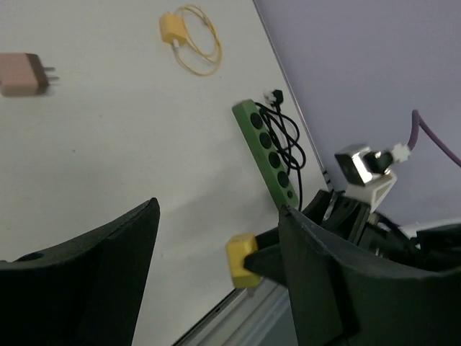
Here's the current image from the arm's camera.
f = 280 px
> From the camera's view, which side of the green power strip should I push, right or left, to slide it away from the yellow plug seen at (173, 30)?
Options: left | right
left
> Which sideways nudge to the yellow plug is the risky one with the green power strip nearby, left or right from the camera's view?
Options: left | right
right
